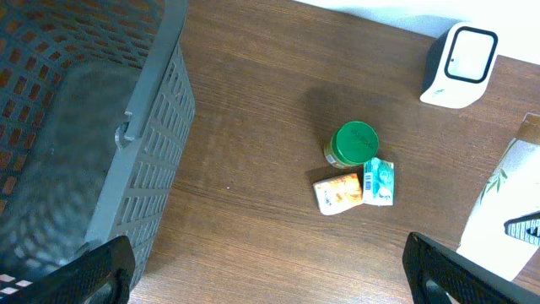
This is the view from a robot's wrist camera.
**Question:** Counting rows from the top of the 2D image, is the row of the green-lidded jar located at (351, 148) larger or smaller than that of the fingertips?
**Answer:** smaller

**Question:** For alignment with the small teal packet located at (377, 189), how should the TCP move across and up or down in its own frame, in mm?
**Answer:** right by 177 millimeters and down by 183 millimeters

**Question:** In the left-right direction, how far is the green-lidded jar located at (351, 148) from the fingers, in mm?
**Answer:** right by 123 millimeters

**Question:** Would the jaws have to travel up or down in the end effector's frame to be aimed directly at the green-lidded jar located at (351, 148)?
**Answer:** down

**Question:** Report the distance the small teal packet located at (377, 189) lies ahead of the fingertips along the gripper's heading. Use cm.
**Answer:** approximately 31.1 centimeters

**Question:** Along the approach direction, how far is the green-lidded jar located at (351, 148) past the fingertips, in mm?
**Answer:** approximately 310 millimeters

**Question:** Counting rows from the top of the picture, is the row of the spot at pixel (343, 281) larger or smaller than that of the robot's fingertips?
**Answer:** larger

